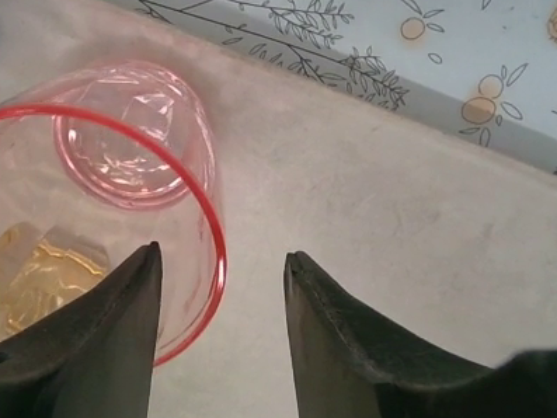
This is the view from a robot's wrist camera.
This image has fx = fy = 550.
<question>To get the tray at 483,251 more centred, should the arm rotate the camera a bit right?</question>
<answer>Yes</answer>
<question>Sweeping right in the camera image, does the gripper travel away from or toward the dimpled pink tumbler at 39,192?</question>
<answer>Away from</answer>
